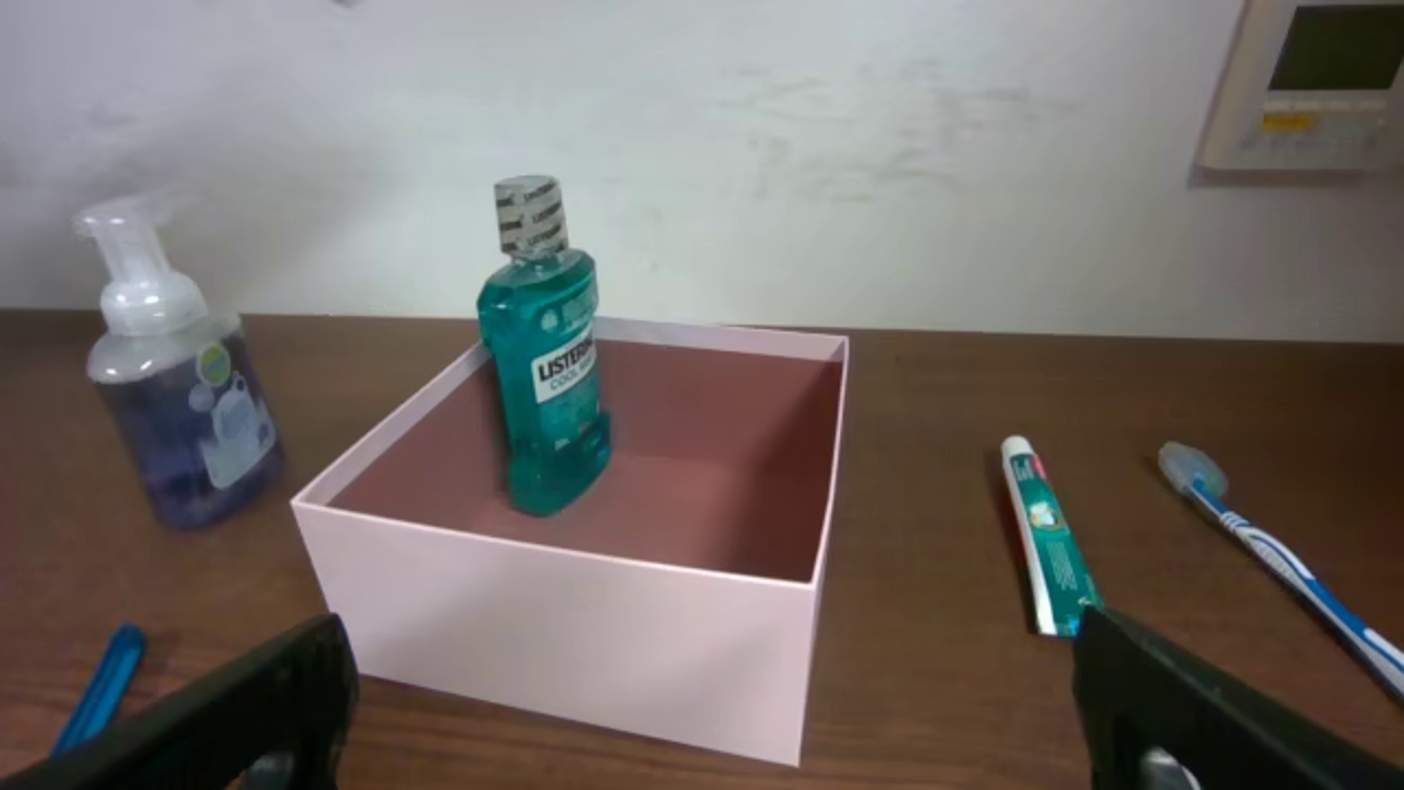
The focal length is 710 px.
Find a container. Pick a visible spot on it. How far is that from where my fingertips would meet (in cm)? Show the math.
Where the fingertips would meet: at (694, 653), depth: about 9.5 cm
Container: at (573, 637), depth: about 25.2 cm
Forward = object depth - fingertip depth = 25.2 - 9.5 = 15.7 cm
Right of the fingertips: about -4.3 cm
Down from the fingertips: about 5.2 cm
Straight-line distance = sqrt(forward^2 + right^2 + down^2) = sqrt(15.7^2 + (-4.3)^2 + 5.2^2) = 17.1 cm
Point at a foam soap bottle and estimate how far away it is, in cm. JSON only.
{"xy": [187, 376], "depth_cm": 36.3}
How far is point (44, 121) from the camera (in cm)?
60.1
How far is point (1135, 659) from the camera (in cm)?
8.1
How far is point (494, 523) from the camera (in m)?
0.392
